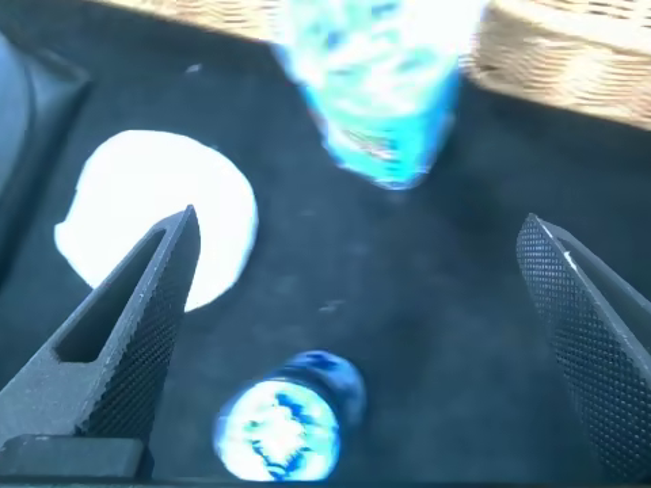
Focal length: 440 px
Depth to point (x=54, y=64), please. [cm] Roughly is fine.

Roughly 30 cm.

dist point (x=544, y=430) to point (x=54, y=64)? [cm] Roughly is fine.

Roughly 38 cm.

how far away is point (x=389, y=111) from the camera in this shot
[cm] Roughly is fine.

Roughly 15 cm.

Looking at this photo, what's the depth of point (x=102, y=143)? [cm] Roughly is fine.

Roughly 29 cm.

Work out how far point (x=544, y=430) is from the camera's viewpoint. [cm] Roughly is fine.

Roughly 22 cm.

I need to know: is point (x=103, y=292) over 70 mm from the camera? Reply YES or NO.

YES.

